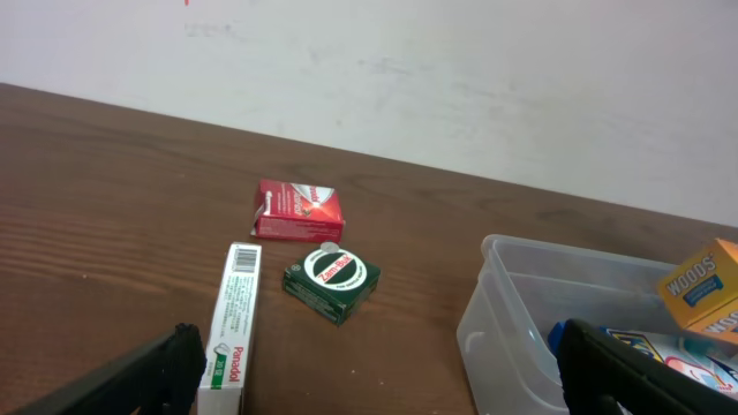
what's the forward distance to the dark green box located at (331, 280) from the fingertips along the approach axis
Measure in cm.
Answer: 18.9 cm
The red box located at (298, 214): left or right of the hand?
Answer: left
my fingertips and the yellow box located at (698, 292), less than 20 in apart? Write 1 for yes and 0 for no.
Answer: 1
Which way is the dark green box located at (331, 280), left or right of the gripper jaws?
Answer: left
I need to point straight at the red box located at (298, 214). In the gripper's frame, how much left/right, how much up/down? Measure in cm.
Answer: 7.5 cm left and 10.0 cm down
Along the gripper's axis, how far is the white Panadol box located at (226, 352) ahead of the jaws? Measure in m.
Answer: 0.084 m
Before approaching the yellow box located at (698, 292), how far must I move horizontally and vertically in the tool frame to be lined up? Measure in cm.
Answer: 24.2 cm right and 10.4 cm down
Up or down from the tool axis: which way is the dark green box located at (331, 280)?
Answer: down
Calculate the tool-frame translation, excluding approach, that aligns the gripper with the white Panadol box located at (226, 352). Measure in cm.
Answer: 8.2 cm left and 9.5 cm down
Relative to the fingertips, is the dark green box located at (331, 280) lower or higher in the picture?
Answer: higher
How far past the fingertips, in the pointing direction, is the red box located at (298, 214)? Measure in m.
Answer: 0.266 m
